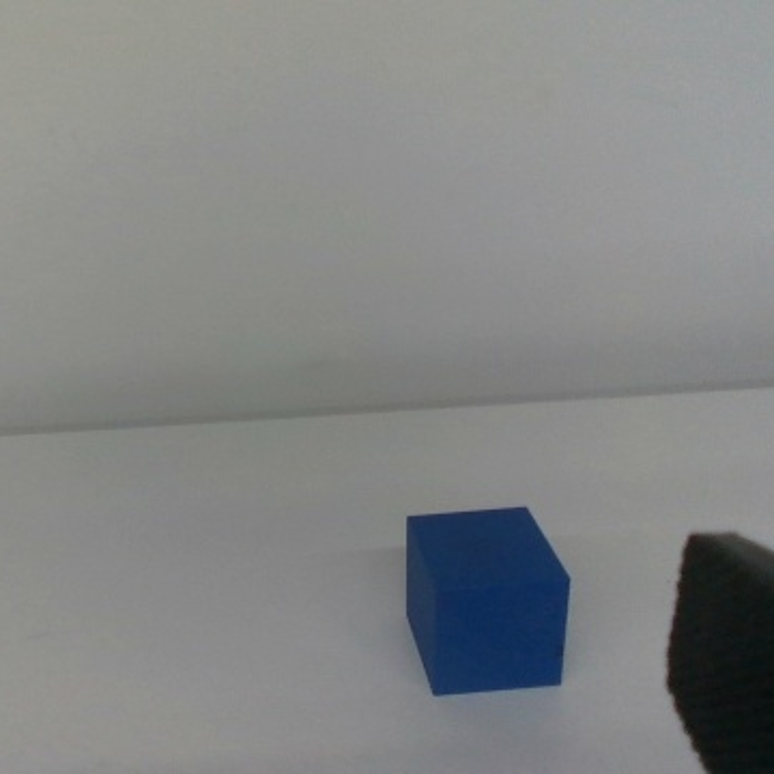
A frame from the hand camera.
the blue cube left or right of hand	Right
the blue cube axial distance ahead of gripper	20.1 centimeters
